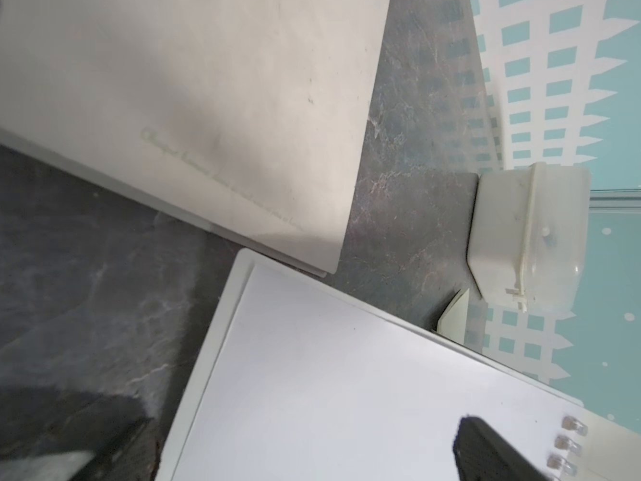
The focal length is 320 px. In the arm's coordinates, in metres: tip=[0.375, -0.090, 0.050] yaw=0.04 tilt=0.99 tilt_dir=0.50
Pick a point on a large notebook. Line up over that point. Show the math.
Large notebook: at (307, 459)
Spot straight below the gripper: (223, 402)
Offset right in the image ≈ 0.042 m
Offset up in the image ≈ -0.043 m
Image right, in the arm's axes = (cos(yaw), sin(yaw)) = (cos(0.04), sin(0.04)) = (0.999, 0.040)
Image up, in the arm's axes = (-sin(yaw), cos(yaw)) = (-0.040, 0.999)
Move = offset right × image right + offset up × image up = 0.042 × (0.999, 0.040) + (-0.043) × (-0.040, 0.999) = (0.044, -0.041) m
Target = tip + move = (0.375, -0.090) + (0.044, -0.041) = (0.419, -0.131) m
Distance to move = √(0.044² + (-0.041)²) = 0.060 m
Lined up to begin with (within 0.02 m)? 0.060 ≥ 0.02, so no
